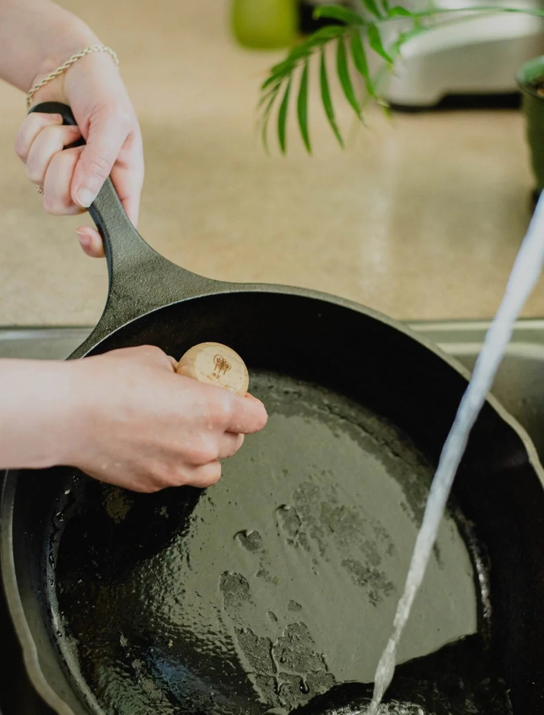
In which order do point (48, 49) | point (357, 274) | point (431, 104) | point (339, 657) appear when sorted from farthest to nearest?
1. point (431, 104)
2. point (357, 274)
3. point (48, 49)
4. point (339, 657)

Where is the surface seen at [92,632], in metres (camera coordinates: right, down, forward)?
(-0.12, 0.18, 0.51)

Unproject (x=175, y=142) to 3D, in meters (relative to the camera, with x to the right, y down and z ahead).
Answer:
(-0.13, -0.30, 1.07)

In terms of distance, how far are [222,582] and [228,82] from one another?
0.88 metres

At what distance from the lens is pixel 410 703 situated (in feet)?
1.71

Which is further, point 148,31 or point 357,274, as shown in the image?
point 148,31

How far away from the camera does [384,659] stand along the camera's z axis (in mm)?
538

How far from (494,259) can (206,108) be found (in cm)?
50

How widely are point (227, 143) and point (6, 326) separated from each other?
1.69ft

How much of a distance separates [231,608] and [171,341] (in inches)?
8.0

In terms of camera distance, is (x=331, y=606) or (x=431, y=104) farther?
(x=431, y=104)

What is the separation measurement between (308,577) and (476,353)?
264 mm

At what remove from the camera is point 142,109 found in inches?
44.0

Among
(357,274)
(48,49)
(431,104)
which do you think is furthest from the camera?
(431,104)

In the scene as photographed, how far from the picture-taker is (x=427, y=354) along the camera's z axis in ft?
2.00

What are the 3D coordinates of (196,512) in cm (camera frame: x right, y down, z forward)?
(-6, 12, 59)

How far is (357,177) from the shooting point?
1030 mm

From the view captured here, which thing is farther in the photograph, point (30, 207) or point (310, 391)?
point (30, 207)

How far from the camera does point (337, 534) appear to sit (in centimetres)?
59

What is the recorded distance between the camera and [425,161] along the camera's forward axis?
3.50ft

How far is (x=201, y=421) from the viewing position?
462mm

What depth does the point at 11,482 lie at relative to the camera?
0.45m

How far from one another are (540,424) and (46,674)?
1.63 ft
